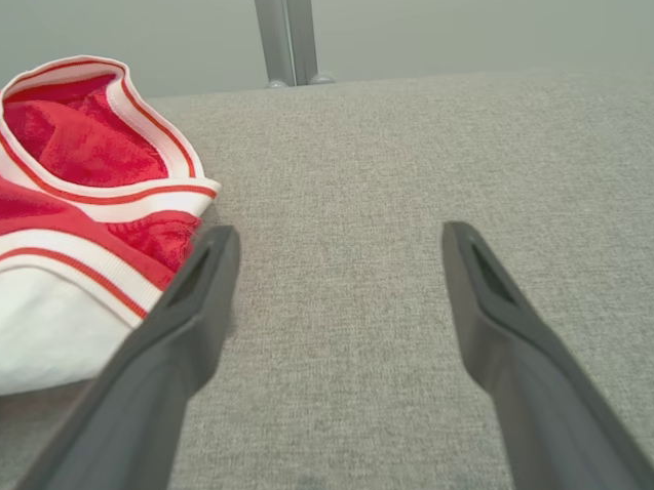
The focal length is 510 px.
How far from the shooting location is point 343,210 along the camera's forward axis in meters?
0.257

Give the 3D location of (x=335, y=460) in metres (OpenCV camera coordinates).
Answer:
(0.003, 0.068, 0.166)

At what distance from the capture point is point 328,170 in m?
0.285

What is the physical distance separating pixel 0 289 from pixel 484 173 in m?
0.227

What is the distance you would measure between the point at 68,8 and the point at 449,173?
2.007ft

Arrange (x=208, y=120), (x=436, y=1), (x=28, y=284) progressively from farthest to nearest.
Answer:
1. (x=436, y=1)
2. (x=208, y=120)
3. (x=28, y=284)

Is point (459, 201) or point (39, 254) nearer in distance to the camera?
point (39, 254)

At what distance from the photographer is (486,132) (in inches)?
12.16

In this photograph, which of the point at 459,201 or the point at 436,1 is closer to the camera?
the point at 459,201

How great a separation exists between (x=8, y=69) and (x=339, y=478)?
76.7 centimetres

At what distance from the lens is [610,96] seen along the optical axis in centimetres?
34.1

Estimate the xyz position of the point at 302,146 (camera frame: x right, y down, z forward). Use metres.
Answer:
(-0.015, -0.061, 0.311)

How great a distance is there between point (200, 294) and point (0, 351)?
0.103 m

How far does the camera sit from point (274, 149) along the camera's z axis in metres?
0.308

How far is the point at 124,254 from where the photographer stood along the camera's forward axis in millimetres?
181

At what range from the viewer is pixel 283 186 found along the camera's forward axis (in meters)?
0.276

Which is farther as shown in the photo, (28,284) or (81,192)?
(81,192)

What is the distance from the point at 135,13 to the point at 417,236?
58.7 centimetres

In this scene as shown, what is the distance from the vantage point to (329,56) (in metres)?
0.697

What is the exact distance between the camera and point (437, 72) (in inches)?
27.98

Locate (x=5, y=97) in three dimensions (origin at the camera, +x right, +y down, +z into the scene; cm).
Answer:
(-16.7, -7.6, 25.4)

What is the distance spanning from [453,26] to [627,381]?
605 millimetres

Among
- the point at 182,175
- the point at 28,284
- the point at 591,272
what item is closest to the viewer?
the point at 28,284
